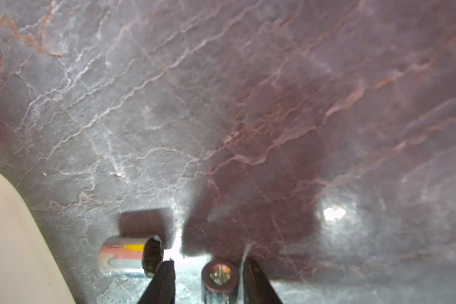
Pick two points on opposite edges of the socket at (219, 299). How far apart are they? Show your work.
Physical size ≈ 1.6 cm
Edge pixels: (201, 299), (239, 299)
Apparent size = 239 - 201 = 38 px
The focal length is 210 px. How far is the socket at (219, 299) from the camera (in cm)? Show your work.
Depth = focal length × physical size / apparent size = 210 × 1.6 / 38 = 8.8 cm
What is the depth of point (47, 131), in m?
0.105
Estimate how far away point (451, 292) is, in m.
0.077
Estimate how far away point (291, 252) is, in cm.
8.9
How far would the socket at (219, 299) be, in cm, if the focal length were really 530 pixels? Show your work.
Depth = focal length × physical size / apparent size = 530 × 1.6 / 38 = 22.3 cm
